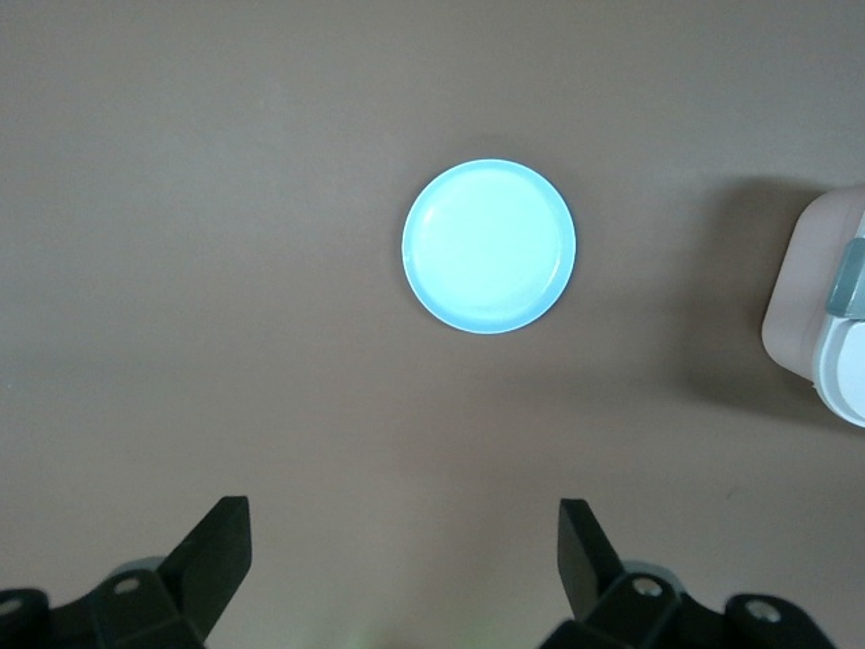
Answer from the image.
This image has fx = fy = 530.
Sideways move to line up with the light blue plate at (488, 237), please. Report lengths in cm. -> Maybe 6.6 cm right.
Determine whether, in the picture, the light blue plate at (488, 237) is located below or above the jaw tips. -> The light blue plate at (488, 237) appears above the jaw tips in the picture.
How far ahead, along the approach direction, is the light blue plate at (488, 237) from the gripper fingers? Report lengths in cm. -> 42.1 cm more.
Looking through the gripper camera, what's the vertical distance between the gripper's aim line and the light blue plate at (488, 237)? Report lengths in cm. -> Target offset 12.7 cm up.
